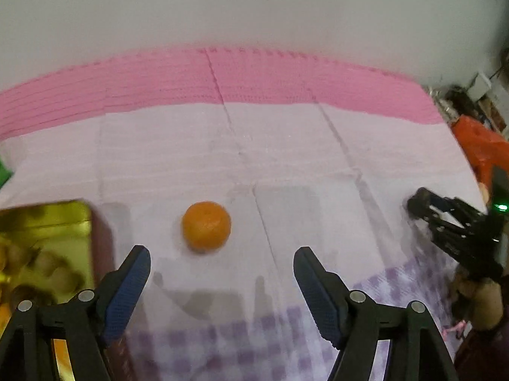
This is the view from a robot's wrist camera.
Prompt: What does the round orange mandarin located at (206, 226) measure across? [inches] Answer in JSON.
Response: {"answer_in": 1.6}

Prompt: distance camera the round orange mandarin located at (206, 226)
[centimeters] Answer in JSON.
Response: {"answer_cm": 17.4}

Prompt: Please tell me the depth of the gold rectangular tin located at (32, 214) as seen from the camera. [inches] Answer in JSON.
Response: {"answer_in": 5.9}

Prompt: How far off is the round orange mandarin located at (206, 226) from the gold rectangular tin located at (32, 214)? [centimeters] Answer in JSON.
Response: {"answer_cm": 15.3}

